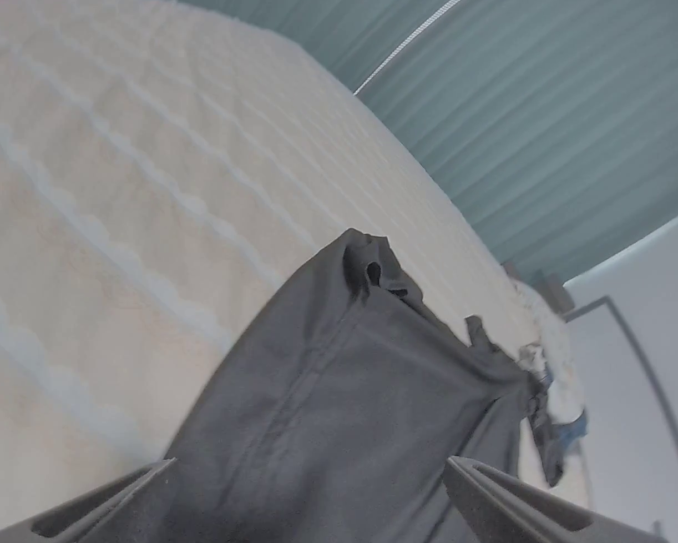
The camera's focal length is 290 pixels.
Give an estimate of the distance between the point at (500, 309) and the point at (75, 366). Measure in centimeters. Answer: 94.7
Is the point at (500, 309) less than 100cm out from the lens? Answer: Yes.
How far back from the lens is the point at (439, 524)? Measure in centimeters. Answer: 18.2
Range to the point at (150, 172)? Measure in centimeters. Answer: 19.0
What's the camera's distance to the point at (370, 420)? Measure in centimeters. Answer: 20.2
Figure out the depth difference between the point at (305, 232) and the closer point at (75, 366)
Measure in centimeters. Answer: 19.3
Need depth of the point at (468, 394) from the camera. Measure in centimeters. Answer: 34.8
